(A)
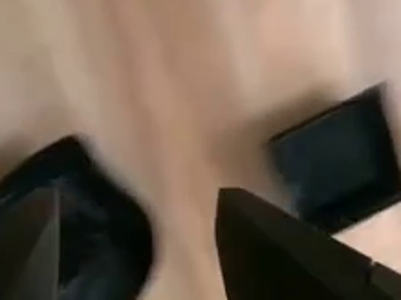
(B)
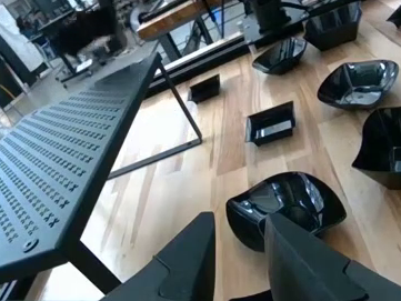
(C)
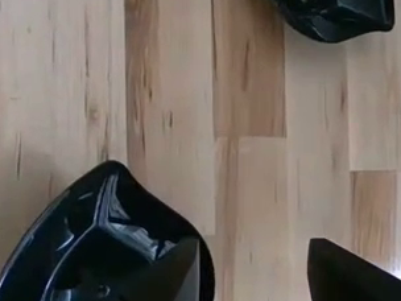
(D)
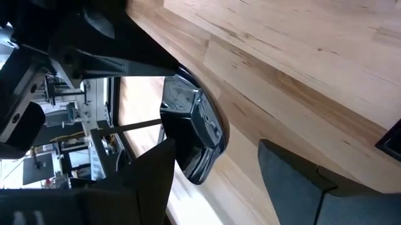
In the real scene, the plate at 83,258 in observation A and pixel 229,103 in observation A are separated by 9.6 centimetres, point to point.
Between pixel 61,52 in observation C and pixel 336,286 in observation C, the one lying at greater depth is pixel 61,52 in observation C.
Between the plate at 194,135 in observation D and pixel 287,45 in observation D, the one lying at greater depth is pixel 287,45 in observation D.
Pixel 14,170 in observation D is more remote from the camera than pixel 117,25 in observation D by 334.2 centimetres.
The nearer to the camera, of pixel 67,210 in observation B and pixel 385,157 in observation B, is pixel 67,210 in observation B.
